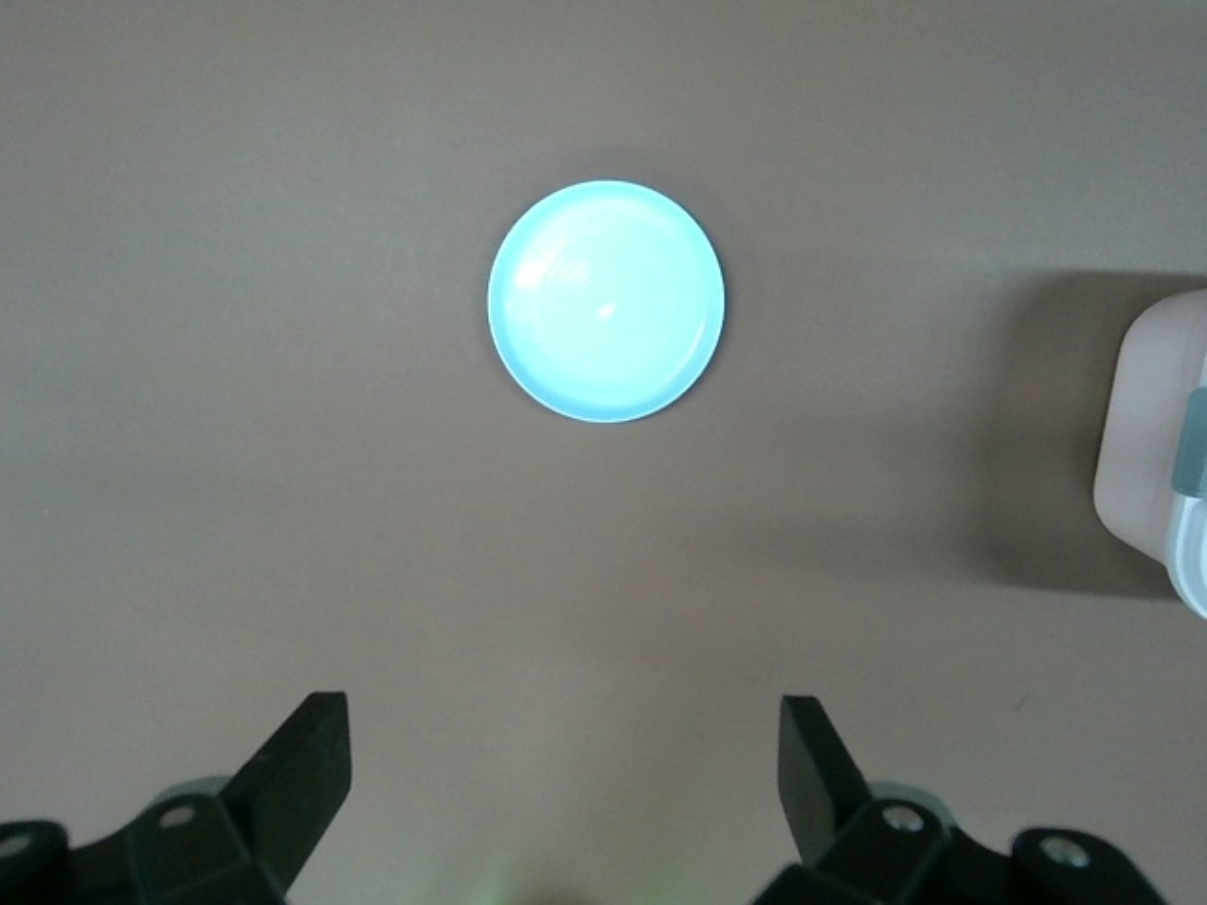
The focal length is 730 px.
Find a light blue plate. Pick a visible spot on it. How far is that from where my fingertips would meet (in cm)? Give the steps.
Where the fingertips would meet: pixel (563, 736), depth: about 16.4 cm
Light blue plate: pixel (606, 300), depth: about 58.8 cm
Ahead = object depth - fingertip depth = 58.8 - 16.4 = 42.4 cm
Right of the fingertips: about 0.8 cm
Down from the fingertips: about -19.1 cm
Straight-line distance = sqrt(ahead^2 + right^2 + down^2) = sqrt(42.4^2 + 0.8^2 + (-19.1)^2) = 46.5 cm
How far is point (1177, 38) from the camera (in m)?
0.528
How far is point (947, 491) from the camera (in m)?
0.597
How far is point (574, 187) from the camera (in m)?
0.564
